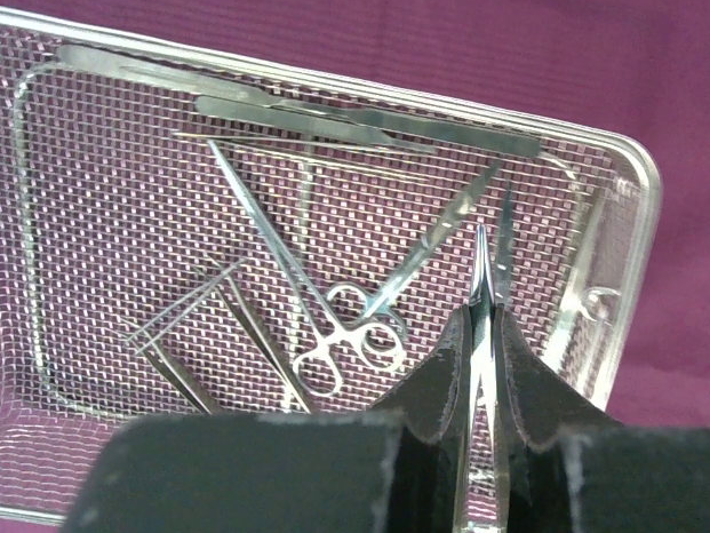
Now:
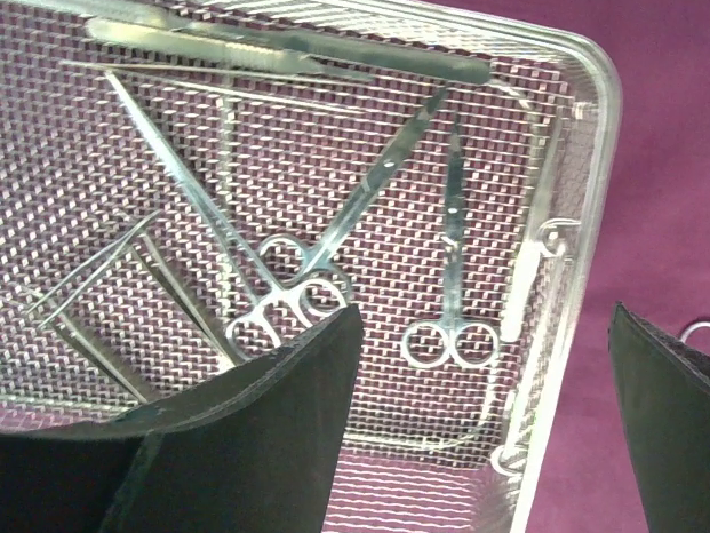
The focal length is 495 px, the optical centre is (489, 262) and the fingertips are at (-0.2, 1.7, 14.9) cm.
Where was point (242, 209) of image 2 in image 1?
[314, 258]
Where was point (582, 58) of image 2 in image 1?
[625, 153]
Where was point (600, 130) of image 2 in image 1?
[641, 217]
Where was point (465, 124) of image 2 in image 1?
[516, 191]
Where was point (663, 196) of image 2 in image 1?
[695, 259]
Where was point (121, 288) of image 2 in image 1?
[205, 323]
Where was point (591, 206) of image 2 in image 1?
[631, 279]
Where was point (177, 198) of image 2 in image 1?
[258, 247]
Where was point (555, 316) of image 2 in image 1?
[596, 371]
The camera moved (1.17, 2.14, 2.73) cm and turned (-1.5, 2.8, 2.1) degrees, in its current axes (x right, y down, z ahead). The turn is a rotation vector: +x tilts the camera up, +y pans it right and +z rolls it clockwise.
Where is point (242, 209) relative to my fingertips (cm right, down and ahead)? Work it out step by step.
In image 1: (314, 258)
Lens distortion: small
Corrected for the turn = (314, 258) rotated by (1.5, -2.8, -2.1) degrees = (286, 252)
Disparity in x = 286 - 242 = 44 px
Pixels from centre = 286 - 489 = -203 px
Depth = (focal length × move right - pixels from centre × move ahead) / disparity = (495 × 1.17 - (-203) × 2.73) / 44 = (579.15 - (-554.19)) / 44 = 1133.34 / 44 = 25.8 cm
Right of the camera = (x - centre x) × depth / focal length = (242 - 489) × 25.8 / 495 = -12.9 cm
Down from the camera = (y - centre y) × depth / focal length = (209 - 262) × 25.8 / 495 = -2.8 cm
From the fingertips = (right, down, depth) - fingertips = (-12.9, -2.8, 25.8) - (-0.2, 1.7, 14.9) = (-12.7, -4.5, 10.9) cm
Would closing now pinch that exact spot? no
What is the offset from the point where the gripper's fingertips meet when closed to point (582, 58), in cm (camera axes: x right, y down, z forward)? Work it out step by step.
In image 1: (625, 153)
Lens distortion: small
Corrected for the turn = (625, 153) rotated by (1.5, -2.8, -2.1) degrees = (596, 136)
Disparity in y = 136 - 58 = 78 px
Pixels from centre = 136 - 262 = -126 px
Depth = (focal length × move down - pixels from centre × move ahead) / disparity = (495 × 2.14 - (-126) × 2.73) / 78 = (1059.3 - (-343.98)) / 78 = 1403.28 / 78 = 18.0 cm
Right of the camera = (x - centre x) × depth / focal length = (582 - 489) × 18.0 / 495 = 3.4 cm
Down from the camera = (y - centre y) × depth / focal length = (58 - 262) × 18.0 / 495 = -7.4 cm
From the fingertips = (right, down, depth) - fingertips = (3.4, -7.4, 18.0) - (-0.2, 1.7, 14.9) = (3.6, -9.1, 3.1) cm
Would closing now pinch that exact spot? no
